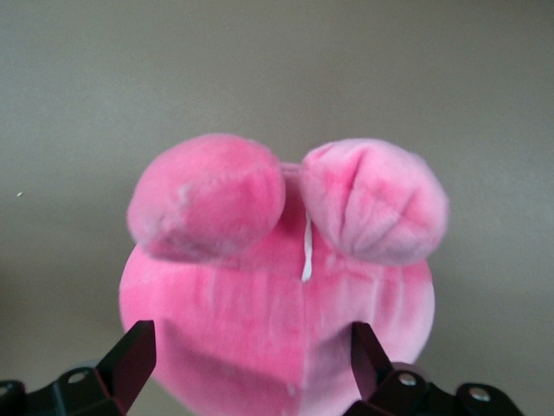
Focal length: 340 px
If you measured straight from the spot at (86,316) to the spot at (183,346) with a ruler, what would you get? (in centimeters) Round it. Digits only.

17

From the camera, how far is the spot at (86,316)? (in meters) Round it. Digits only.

0.27

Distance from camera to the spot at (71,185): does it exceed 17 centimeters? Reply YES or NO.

YES

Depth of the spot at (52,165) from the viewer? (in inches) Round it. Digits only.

11

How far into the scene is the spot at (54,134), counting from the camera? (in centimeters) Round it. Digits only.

27

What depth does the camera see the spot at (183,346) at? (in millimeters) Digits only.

152

